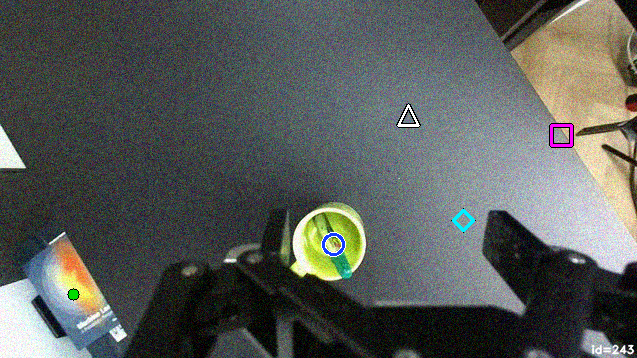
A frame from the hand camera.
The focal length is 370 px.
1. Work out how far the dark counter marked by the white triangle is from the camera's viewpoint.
50.9 cm
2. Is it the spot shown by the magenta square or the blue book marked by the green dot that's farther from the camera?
The blue book marked by the green dot
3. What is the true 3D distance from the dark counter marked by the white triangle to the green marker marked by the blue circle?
21.0 cm
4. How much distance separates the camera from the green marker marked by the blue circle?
44.9 cm
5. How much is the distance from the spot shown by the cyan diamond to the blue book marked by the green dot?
84.3 cm
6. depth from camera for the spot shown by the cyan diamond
50.5 cm
